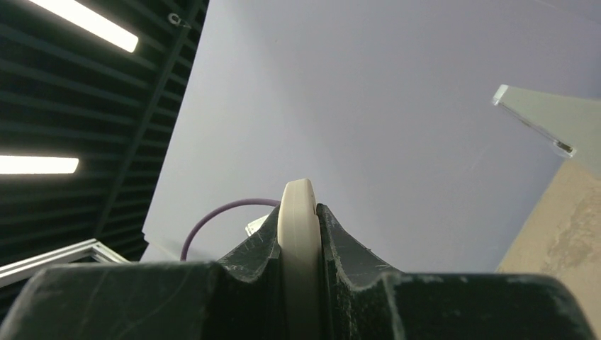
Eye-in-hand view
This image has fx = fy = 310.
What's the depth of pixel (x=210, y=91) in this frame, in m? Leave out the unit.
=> 0.892
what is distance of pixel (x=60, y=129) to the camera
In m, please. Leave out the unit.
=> 2.021
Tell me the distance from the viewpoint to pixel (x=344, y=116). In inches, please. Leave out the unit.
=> 30.5
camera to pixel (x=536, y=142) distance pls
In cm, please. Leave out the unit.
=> 65.1
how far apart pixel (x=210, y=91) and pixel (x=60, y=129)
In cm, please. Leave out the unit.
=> 176.6
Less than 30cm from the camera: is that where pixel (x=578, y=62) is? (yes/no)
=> No
